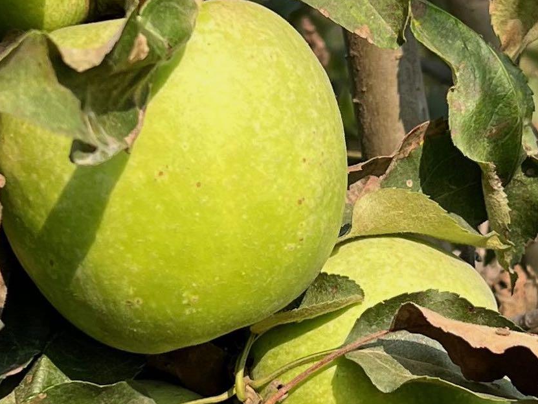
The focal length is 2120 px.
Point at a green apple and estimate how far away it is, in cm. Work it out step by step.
Pixel: (185, 189)
Edge pixels: (47, 297), (326, 80)
Size in the image = √((326 − 47)² + (297 − 80)²) = 353 px
Actual size ≈ 7.0 cm
Depth = focal length × actual size ÷ size in the image = 2120 × 7.0 ÷ 353 = 42.0 cm
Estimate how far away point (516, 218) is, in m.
0.480
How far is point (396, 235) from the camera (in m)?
0.488
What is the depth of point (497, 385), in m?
0.443
